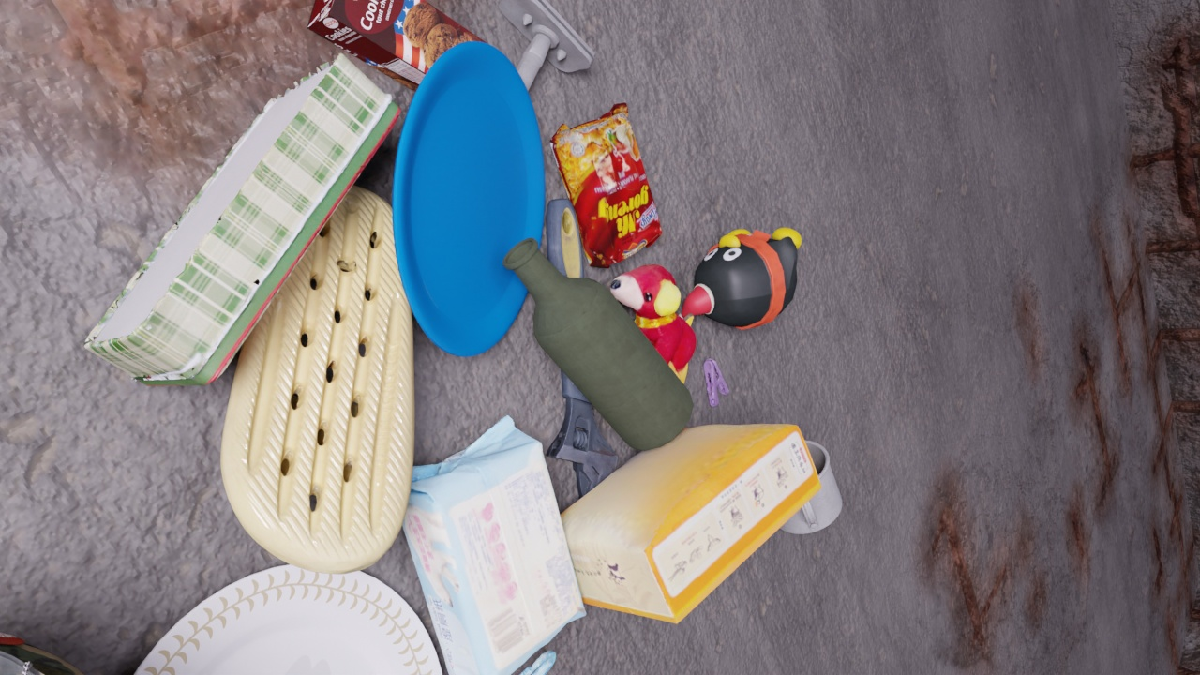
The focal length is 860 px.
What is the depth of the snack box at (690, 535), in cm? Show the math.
Edge pixels: (582, 596), (799, 428)
True size parallel to the image plane ≈ 22.9 cm
Apparent size = √((799 − 582)² + (596 − 428)²) = 274 px
Depth = focal length × true size ÷ apparent size = 860 × 22.9 ÷ 274 = 71.9 cm
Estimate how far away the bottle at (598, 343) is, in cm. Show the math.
Edge pixels: (514, 246), (676, 437)
True size parallel to the image plane ≈ 20.4 cm
Apparent size = √((676 − 514)² + (437 − 246)²) = 250 px
Depth = focal length × true size ÷ apparent size = 860 × 20.4 ÷ 250 = 70.2 cm
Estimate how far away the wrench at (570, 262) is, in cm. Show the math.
Edge pixels: (547, 203), (593, 488)
True size parallel to the image plane ≈ 25.2 cm
Apparent size = √((593 − 547)² + (488 − 203)²) = 289 px
Depth = focal length × true size ÷ apparent size = 860 × 25.2 ÷ 289 = 75.0 cm
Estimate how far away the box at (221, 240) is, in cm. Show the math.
Edge pixels: (369, 77), (137, 380)
True size parallel to the image plane ≈ 22.2 cm
Apparent size = √((369 − 137)² + (380 − 77)²) = 382 px
Depth = focal length × true size ÷ apparent size = 860 × 22.2 ÷ 382 = 50.0 cm
